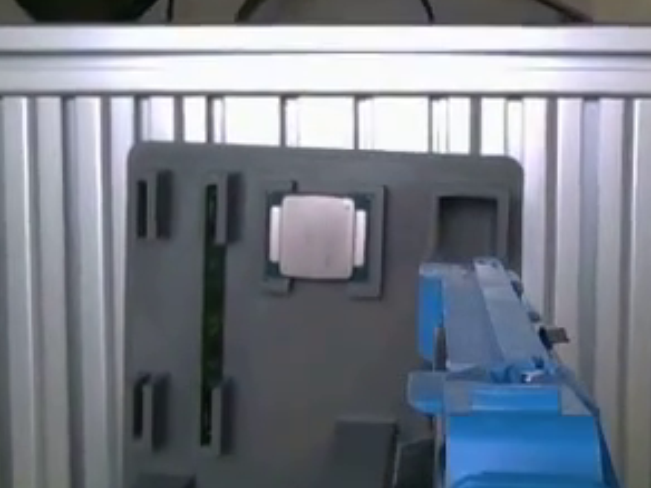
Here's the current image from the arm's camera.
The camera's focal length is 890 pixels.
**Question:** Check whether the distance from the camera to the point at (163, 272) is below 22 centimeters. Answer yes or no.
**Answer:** No

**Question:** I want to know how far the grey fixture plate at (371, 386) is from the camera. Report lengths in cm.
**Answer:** Close to 46.7 centimeters.

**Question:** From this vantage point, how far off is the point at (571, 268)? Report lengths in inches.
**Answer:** 18.0 inches.

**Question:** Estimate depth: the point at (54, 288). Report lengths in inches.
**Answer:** Approximately 19.2 inches.

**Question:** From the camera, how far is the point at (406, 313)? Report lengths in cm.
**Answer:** It's 46.0 centimeters away.

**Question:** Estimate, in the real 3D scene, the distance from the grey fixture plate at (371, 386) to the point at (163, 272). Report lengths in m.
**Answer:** Straight line: 0.123 meters.

